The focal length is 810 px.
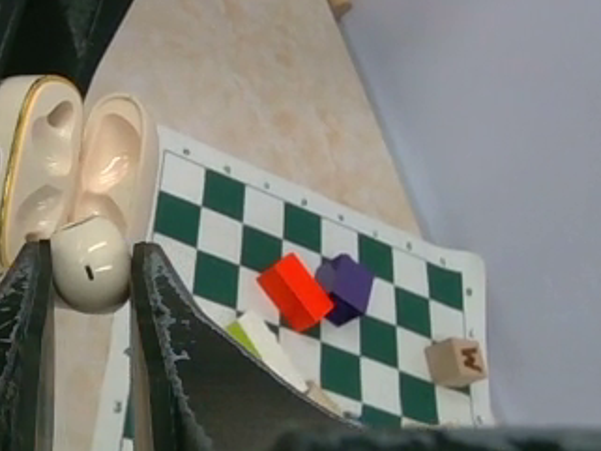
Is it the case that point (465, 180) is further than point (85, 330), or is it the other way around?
point (465, 180)

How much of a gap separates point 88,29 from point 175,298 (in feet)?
0.439

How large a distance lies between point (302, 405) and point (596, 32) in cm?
65.6

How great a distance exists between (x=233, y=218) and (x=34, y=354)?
0.534 meters

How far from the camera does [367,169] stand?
0.758 meters

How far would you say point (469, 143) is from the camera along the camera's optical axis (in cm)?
76.6

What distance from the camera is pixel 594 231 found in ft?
2.255

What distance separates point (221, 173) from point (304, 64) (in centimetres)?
17.7

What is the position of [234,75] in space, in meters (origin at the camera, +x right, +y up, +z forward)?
(-0.058, 0.131, 0.704)

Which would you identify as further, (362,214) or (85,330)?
(362,214)

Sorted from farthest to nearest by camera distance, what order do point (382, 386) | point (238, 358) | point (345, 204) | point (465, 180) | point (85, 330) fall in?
1. point (465, 180)
2. point (345, 204)
3. point (382, 386)
4. point (85, 330)
5. point (238, 358)

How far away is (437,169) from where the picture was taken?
791 millimetres

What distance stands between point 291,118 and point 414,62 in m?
0.153

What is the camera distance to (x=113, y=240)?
143mm

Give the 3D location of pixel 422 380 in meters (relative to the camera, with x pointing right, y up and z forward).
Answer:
(0.089, -0.119, 0.679)

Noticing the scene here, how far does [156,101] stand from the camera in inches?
24.93

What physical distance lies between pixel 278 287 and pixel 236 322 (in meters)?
0.063

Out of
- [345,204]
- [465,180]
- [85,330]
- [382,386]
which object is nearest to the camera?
[85,330]

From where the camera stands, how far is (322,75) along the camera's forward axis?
0.780 meters

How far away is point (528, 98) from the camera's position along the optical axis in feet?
2.365

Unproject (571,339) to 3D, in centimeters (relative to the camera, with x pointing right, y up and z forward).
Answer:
(20.6, -8.7, 70.4)

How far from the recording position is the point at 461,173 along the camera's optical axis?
771 millimetres

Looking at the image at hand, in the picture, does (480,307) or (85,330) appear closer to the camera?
(85,330)
